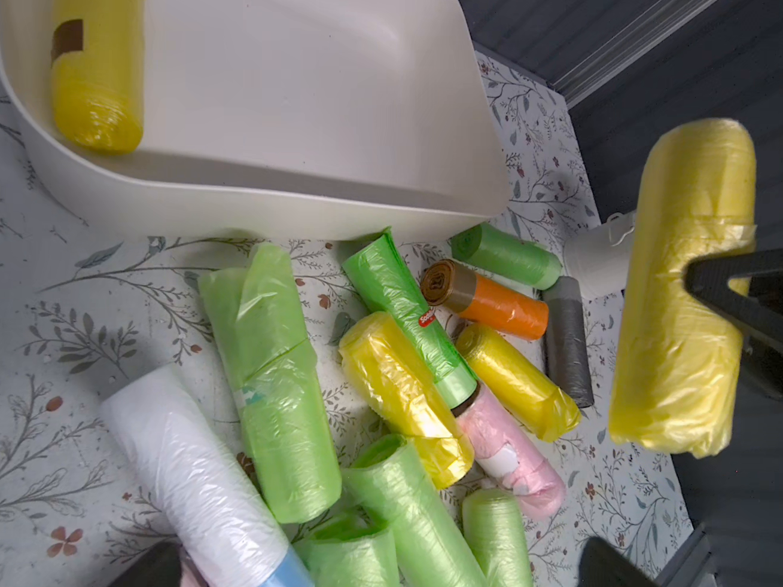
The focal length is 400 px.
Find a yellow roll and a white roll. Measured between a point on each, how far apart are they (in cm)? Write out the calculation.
Yellow roll: at (678, 353), depth ≈ 18.8 cm
White roll: at (207, 498), depth ≈ 20.3 cm
Offset across the image ≈ 23.6 cm
Depth offset = 20.3 - 18.8 = 1.5 cm
Straight-line distance = √(offset across the image² + depth offset²) = √(23.6² + 1.5²) = 23.6 cm
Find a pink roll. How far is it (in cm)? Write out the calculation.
Pixel: (510, 458)
Opposite edges: (486, 472), (528, 438)
Span in pixels = √((528 - 486)² + (472 - 438)²) = 54 px
Real span ≈ 4.6 cm
Depth = focal length · real span / span in pixels = 400 · 4.6 / 54 = 34.1 cm
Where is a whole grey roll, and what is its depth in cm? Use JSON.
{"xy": [566, 345], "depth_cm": 46.0}
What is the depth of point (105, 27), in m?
0.222
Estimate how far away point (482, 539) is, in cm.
31.9
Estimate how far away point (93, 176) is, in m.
0.180
